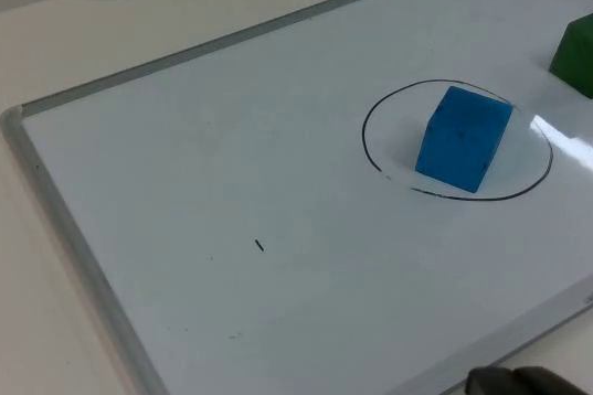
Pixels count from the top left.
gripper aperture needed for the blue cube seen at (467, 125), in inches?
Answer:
roughly 1.9 inches
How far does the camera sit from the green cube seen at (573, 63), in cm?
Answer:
roughly 57.7 centimeters
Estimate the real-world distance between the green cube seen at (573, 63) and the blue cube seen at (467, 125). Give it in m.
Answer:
roughly 0.167 meters
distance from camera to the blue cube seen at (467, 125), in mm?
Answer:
roughly 483 millimeters
